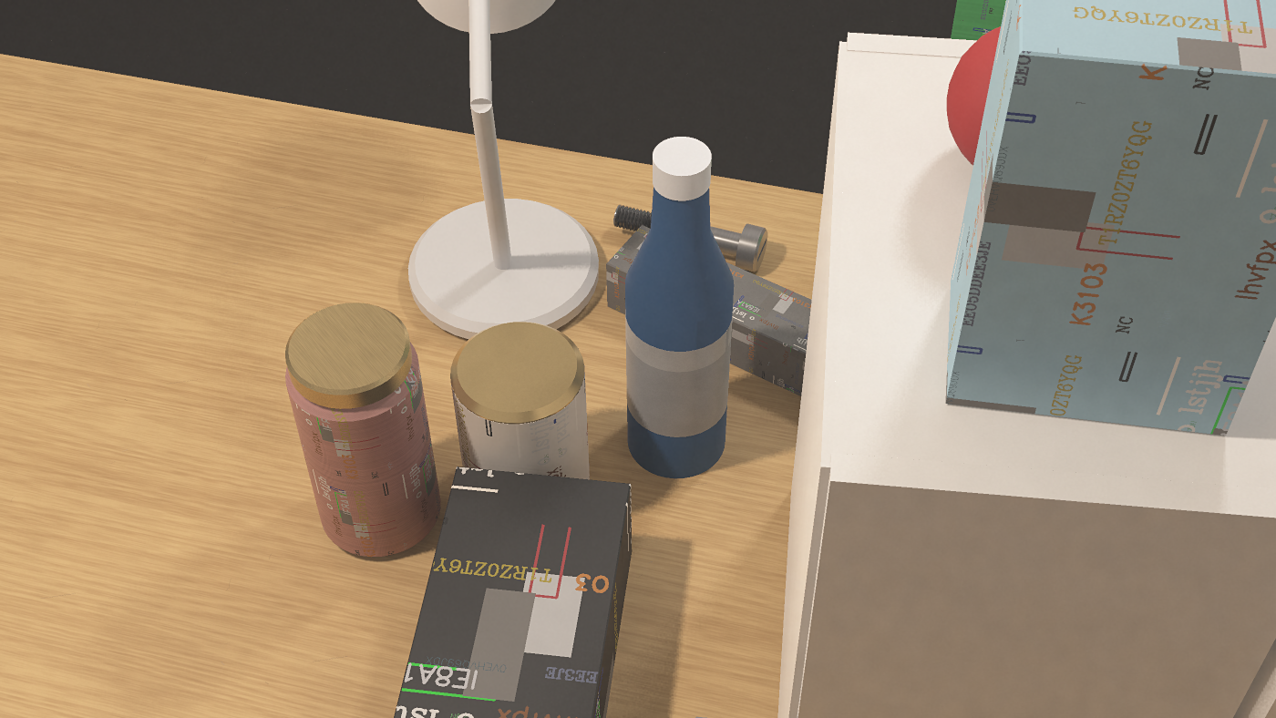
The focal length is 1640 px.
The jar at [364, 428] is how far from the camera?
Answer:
From the lens, the jar at [364, 428] is about 85.9 centimeters away.
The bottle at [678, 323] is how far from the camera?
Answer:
From the lens, the bottle at [678, 323] is about 88.5 centimeters away.
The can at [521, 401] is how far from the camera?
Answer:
From the lens, the can at [521, 401] is about 88.6 centimeters away.
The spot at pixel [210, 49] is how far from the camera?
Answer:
From the lens, the spot at pixel [210, 49] is about 248.3 centimeters away.
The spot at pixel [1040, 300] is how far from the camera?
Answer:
From the lens, the spot at pixel [1040, 300] is about 54.6 centimeters away.
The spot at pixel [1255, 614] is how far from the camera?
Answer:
From the lens, the spot at pixel [1255, 614] is about 60.2 centimeters away.
